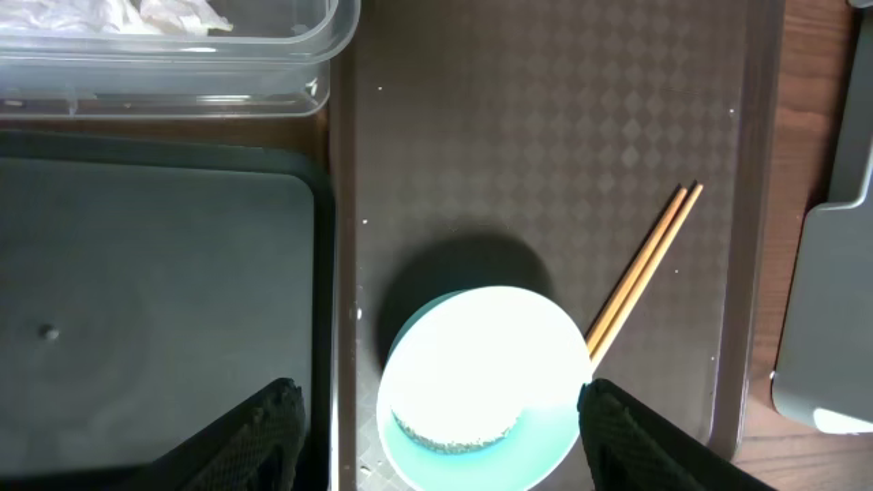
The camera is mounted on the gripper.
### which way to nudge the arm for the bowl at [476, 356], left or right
right

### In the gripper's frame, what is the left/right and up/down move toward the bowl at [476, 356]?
0.023 m to the right and 0.108 m down

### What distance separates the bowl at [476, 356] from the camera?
0.271 m

